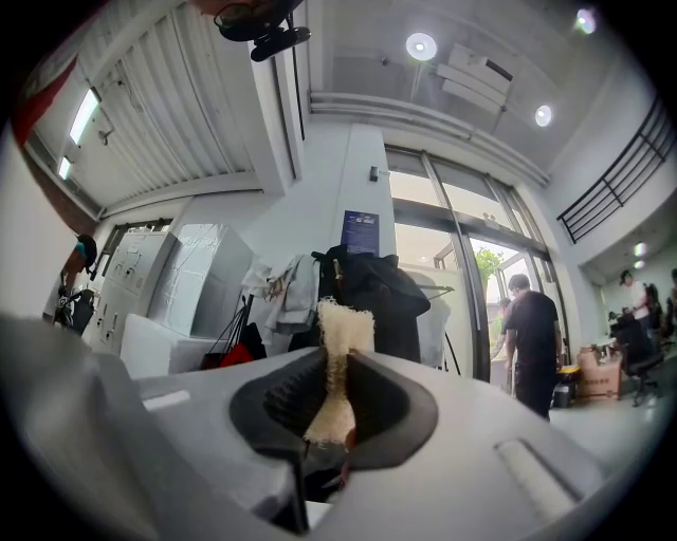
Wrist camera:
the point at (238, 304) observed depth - 39.9 inches.
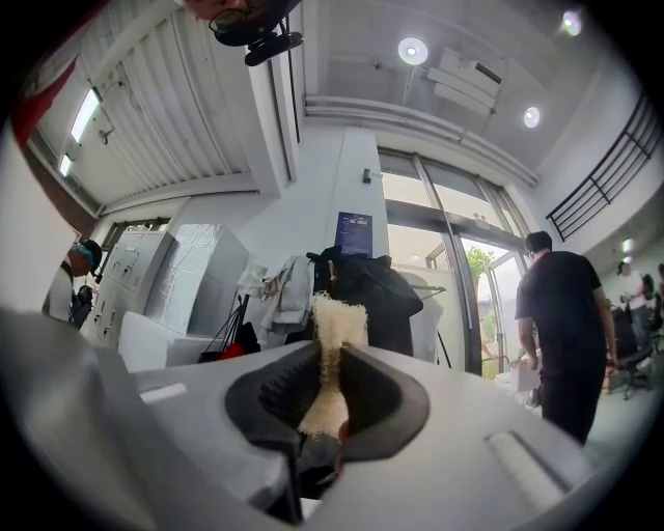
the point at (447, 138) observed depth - 94.3 inches.
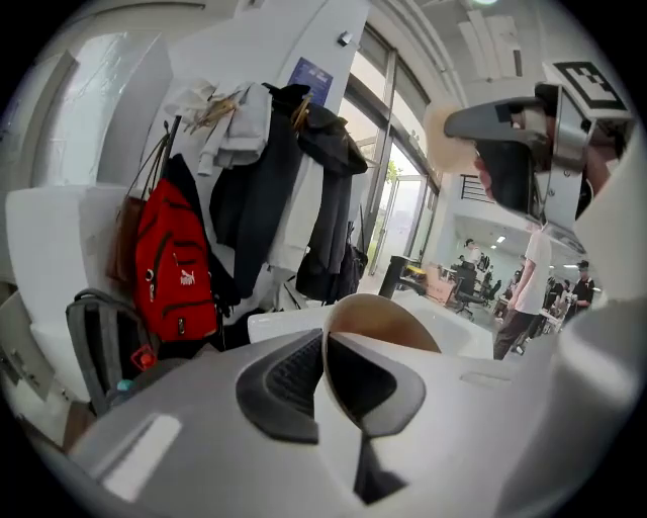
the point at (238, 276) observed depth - 22.6 inches.
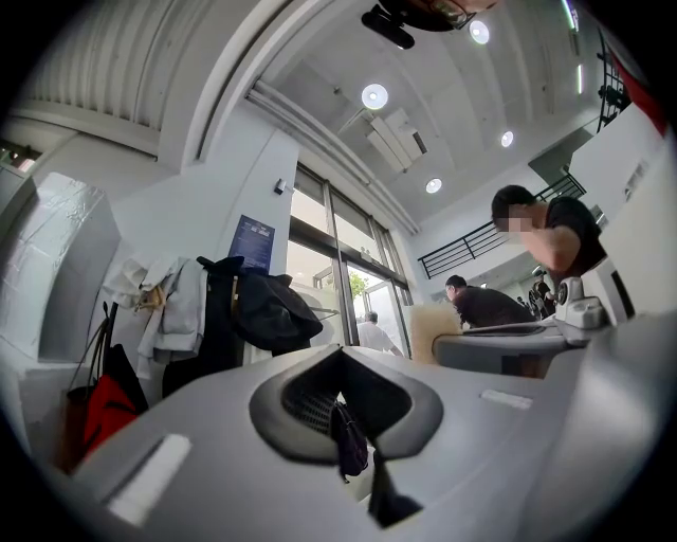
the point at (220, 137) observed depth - 50.5 inches.
